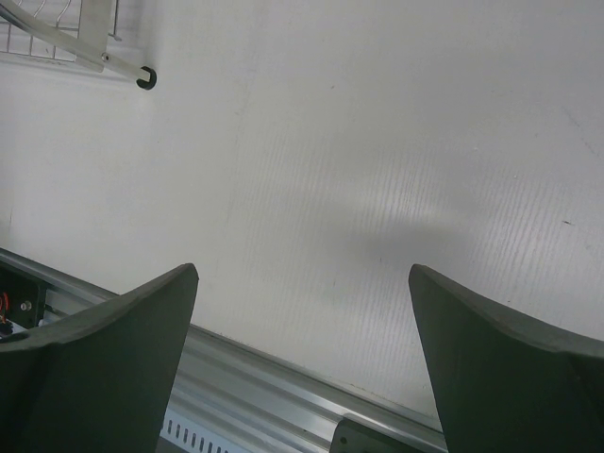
How far to go forward till I'm level with the dish rack at pixel (53, 41)?

approximately 232 mm

what's the side-to-side gap from the fingers to the dish rack at pixel (53, 41)

left by 206 mm

